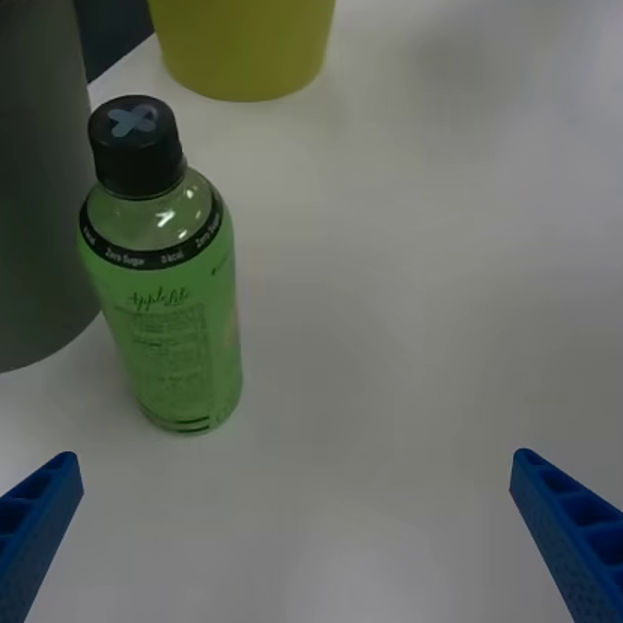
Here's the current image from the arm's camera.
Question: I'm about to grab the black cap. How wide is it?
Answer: Around 0.029 meters

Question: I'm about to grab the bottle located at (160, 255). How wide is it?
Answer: Around 0.058 meters

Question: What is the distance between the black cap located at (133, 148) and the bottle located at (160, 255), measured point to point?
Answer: Around 0.043 meters

